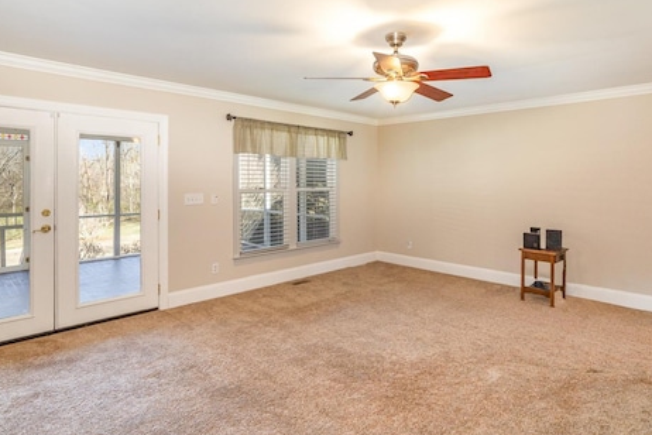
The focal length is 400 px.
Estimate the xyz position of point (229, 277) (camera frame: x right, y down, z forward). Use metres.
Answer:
(-1.18, 0.73, 5.12)

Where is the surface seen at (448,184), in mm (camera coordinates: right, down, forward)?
(1835, -504, 5896)

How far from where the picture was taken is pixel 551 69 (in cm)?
357

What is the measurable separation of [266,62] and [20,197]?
2454 millimetres

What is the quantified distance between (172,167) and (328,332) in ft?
8.12

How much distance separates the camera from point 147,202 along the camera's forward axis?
14.4 ft

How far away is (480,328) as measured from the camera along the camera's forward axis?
384 cm

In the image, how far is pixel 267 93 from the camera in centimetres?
484

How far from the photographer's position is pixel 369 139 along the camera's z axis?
22.0ft

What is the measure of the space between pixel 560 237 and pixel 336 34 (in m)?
3.56

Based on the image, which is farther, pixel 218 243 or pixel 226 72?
pixel 218 243

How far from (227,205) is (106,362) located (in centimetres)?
219

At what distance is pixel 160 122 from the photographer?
175 inches

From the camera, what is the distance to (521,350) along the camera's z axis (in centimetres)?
332

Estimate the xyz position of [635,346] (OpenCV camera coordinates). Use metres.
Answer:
(2.64, 1.09, 3.34)

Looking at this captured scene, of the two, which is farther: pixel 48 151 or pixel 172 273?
pixel 172 273

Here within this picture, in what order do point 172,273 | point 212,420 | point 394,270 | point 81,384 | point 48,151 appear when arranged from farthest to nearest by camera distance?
1. point 394,270
2. point 172,273
3. point 48,151
4. point 81,384
5. point 212,420

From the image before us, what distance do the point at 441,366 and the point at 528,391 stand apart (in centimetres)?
63

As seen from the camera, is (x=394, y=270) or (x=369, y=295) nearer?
(x=369, y=295)

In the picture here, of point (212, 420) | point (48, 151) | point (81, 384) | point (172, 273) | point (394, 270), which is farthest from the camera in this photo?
point (394, 270)

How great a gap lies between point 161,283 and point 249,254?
1.10 meters

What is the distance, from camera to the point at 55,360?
338cm

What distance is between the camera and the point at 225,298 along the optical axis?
16.3 feet
